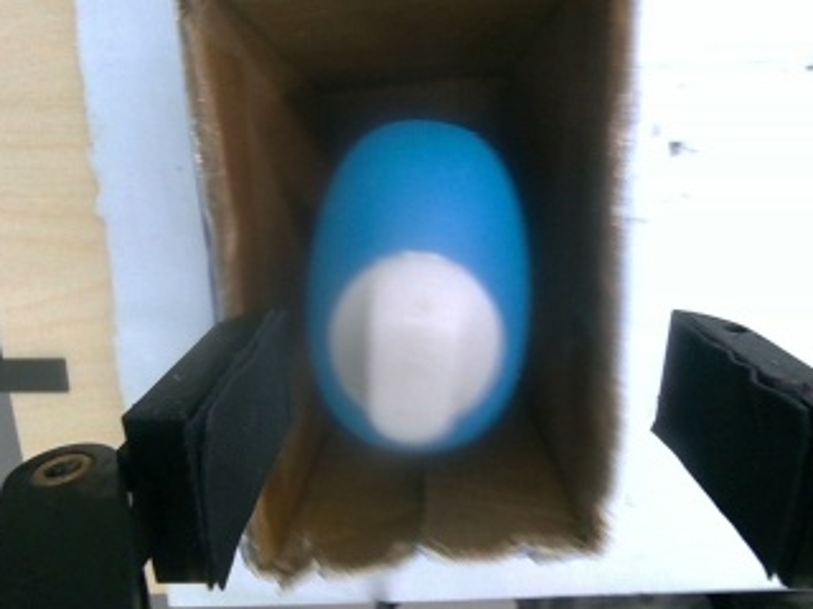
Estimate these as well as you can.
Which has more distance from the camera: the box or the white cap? The box
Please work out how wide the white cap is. Around 37 mm
